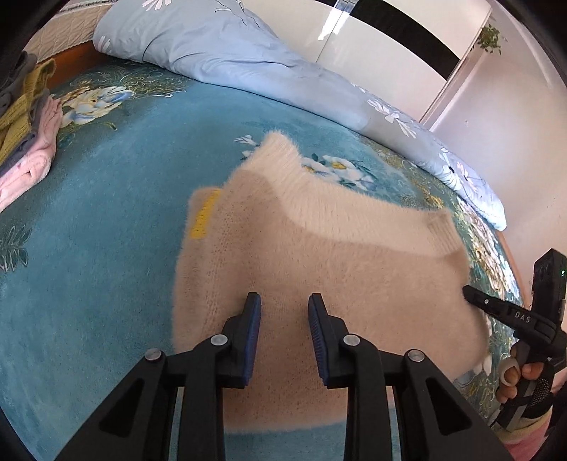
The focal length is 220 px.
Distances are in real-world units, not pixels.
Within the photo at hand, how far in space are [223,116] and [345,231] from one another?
0.294 meters

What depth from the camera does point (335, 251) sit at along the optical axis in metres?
0.174

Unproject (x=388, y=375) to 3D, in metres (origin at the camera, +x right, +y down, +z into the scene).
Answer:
(0.039, 0.048, 0.063)

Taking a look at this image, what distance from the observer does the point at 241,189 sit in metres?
0.156

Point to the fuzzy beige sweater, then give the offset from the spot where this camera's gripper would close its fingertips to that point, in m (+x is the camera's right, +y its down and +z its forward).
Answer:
(319, 255), offset (0.029, -0.026, 0.036)

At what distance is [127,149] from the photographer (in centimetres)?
20.5

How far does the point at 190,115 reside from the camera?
0.961 feet

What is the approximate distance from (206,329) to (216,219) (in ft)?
0.240

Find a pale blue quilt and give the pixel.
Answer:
(220, 49)

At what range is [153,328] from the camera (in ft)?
0.402

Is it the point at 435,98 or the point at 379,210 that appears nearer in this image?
the point at 379,210

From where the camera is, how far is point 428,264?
0.206 m

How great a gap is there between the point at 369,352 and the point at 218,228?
0.381 ft

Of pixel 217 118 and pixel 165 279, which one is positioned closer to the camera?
pixel 165 279

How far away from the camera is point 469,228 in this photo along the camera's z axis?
0.466m

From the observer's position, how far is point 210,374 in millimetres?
58

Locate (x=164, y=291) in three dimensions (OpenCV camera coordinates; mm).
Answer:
(-86, 34, 140)

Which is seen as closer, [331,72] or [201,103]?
[201,103]

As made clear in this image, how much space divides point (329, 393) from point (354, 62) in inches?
72.01
